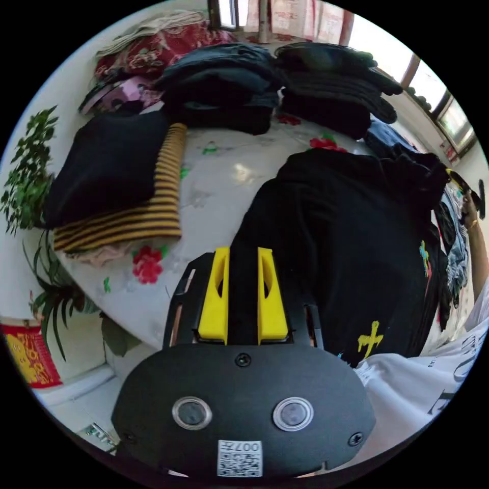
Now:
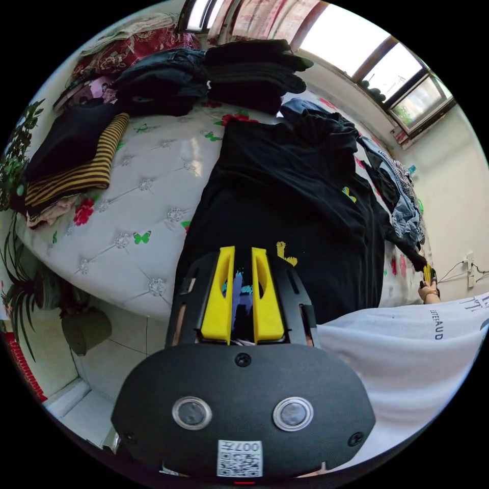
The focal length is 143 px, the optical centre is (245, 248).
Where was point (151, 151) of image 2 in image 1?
[234, 189]
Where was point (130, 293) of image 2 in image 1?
hidden
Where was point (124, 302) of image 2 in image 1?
hidden
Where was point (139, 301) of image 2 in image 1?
hidden
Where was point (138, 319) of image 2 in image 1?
hidden
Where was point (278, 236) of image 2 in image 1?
[373, 317]
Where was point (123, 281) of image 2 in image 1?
hidden
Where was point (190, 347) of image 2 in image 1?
on the gripper
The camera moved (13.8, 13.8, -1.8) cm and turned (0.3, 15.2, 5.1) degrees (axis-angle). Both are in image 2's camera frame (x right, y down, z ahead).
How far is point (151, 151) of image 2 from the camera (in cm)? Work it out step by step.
Same point in image 1: (234, 189)
Lens distortion: too large to triangulate
Depth by eye ≈ 26.4 cm
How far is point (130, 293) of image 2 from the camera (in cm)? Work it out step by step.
Same point in image 1: hidden, so can't triangulate
Depth by eye ≈ 19.7 cm
